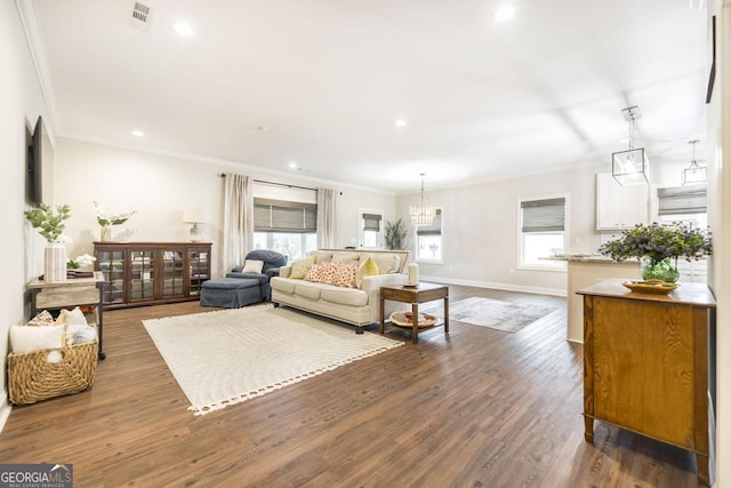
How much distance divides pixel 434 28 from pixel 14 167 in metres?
3.13

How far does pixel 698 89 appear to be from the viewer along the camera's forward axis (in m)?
3.26

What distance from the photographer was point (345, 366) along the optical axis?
2791mm

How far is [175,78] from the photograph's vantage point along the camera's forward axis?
10.3 feet

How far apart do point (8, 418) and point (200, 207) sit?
4.56m

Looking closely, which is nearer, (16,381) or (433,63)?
(16,381)

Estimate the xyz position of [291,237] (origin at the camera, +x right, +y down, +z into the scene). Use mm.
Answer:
(-1725, -160, 7504)

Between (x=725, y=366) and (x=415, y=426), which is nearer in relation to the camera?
(x=725, y=366)

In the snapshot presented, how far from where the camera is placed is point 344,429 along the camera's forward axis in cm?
187

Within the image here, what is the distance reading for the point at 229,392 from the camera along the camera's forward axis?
230cm

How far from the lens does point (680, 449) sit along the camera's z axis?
1.71 metres

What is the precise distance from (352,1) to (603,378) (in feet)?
8.94

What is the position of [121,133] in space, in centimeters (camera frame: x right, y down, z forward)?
(-364, -165, 478)

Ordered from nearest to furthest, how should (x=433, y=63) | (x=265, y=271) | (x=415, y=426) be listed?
(x=415, y=426) < (x=433, y=63) < (x=265, y=271)

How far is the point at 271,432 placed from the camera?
184 centimetres

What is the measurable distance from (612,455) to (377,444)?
1215 millimetres

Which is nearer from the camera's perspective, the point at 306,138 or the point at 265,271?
the point at 306,138

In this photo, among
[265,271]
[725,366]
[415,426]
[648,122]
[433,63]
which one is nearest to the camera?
[725,366]

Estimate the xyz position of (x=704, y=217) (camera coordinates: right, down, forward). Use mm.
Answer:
(5429, -421, 5137)

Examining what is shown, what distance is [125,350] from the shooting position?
124 inches

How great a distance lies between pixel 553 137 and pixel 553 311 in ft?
8.76

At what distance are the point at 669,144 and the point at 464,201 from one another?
154 inches

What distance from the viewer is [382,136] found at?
4812mm
